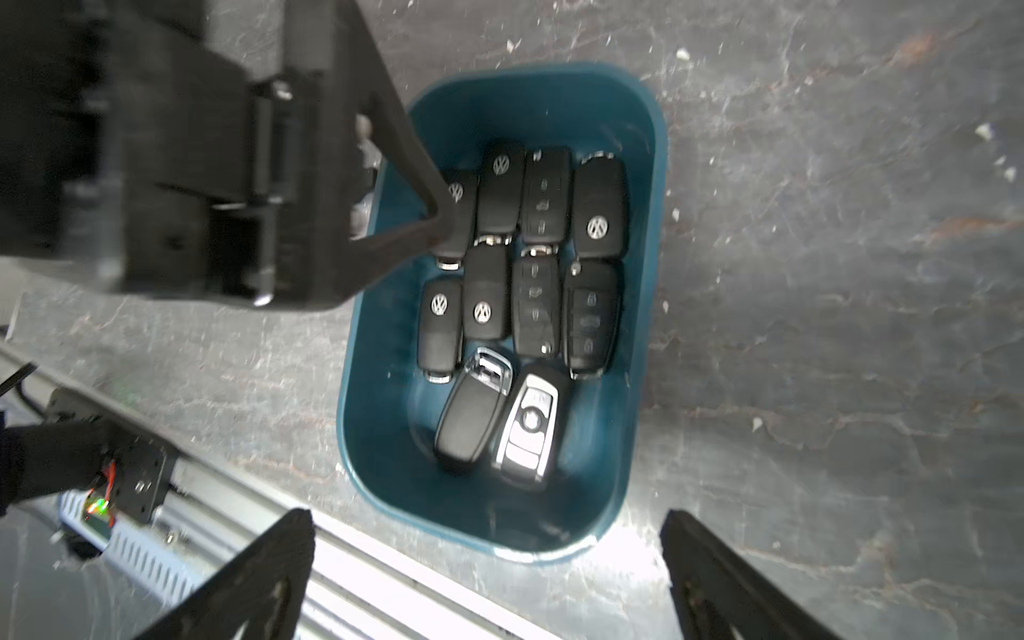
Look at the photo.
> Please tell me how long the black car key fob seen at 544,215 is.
It measures roughly 2.4 inches.
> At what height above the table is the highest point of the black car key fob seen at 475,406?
Its top is 0.7 inches up.
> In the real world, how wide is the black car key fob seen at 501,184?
I'd put it at 1.2 inches.
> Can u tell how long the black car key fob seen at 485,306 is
Roughly 2.6 inches at its longest.
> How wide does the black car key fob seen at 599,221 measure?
About 1.3 inches, judging by the image.
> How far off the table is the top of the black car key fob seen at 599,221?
It reaches 0.8 inches.
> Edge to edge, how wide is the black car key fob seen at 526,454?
roughly 1.4 inches
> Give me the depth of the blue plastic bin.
Somewhere near 9.7 inches.
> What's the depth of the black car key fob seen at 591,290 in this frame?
Around 8.7 inches.
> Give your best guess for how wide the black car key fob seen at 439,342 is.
It measures about 1.2 inches.
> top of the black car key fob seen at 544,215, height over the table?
Its top is 0.8 inches up.
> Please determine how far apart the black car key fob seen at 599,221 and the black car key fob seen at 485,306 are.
That's roughly 3.5 inches.
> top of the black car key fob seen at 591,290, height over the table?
Its top is 0.9 inches up.
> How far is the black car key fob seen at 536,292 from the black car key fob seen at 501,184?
Straight line: 3.1 inches.
